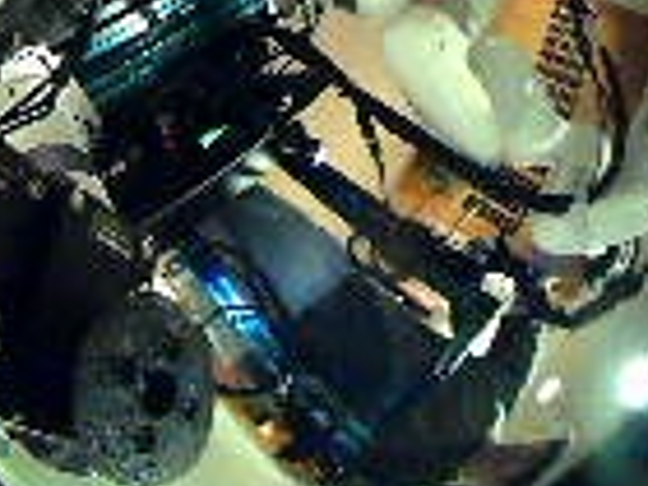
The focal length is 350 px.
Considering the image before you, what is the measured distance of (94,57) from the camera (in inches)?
13.08

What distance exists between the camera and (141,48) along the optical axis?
0.37 m

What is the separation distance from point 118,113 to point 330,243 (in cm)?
64.4

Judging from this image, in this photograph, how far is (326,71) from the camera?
423 millimetres

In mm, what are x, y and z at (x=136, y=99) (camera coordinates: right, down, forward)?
(-254, -177, 426)

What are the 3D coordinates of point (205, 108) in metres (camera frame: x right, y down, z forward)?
(-0.171, -0.189, 0.496)

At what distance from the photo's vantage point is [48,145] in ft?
0.87

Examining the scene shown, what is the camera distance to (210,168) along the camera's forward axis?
1.385 ft

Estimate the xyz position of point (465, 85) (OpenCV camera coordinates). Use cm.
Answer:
(15.7, -14.0, 37.1)

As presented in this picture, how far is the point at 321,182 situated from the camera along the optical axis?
2.743 feet

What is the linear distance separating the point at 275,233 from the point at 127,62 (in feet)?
1.98

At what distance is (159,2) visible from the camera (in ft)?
1.10

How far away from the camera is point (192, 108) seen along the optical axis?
0.50 m

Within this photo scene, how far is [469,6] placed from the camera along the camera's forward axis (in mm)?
329
